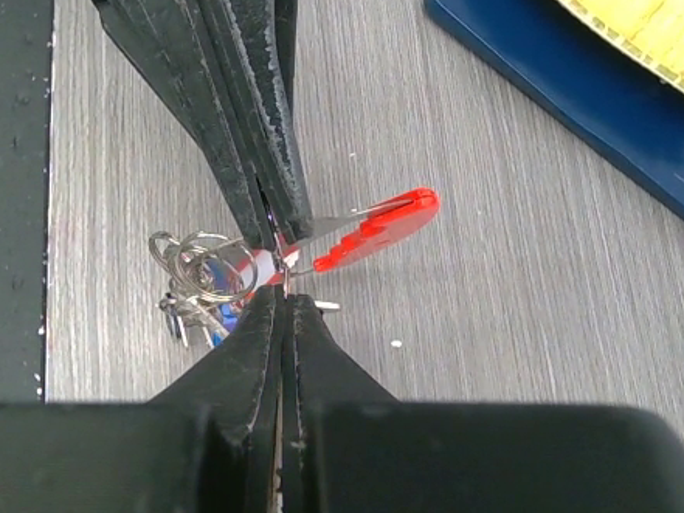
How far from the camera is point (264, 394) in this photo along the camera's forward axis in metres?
0.085

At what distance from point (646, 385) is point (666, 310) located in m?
0.049

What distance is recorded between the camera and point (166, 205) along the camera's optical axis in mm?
333

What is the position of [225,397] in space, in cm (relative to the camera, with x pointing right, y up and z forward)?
(-1.6, -1.9, 8.3)

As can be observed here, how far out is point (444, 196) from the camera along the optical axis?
0.371 metres

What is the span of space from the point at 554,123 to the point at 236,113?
12.85 inches

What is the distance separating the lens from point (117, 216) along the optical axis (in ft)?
1.069

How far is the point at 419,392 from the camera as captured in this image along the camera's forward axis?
345mm

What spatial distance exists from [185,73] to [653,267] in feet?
1.185

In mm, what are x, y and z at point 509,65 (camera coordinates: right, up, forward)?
(105, 120, 385)

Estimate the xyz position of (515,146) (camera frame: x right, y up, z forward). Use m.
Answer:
(0.108, 0.069, 0.388)

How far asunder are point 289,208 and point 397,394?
9.27 inches

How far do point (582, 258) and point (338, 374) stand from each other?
325 mm

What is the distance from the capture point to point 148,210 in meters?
0.330

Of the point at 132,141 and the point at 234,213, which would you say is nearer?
the point at 234,213

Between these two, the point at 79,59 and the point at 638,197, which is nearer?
the point at 79,59

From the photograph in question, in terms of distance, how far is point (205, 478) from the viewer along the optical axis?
0.043 m

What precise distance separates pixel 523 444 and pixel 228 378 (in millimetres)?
62

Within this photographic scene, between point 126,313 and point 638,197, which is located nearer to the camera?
point 126,313

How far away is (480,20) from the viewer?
39.8cm

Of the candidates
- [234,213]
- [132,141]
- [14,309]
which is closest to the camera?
[234,213]

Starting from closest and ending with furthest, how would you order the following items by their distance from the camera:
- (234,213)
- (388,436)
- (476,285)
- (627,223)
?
(388,436) < (234,213) < (476,285) < (627,223)

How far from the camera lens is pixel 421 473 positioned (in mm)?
33
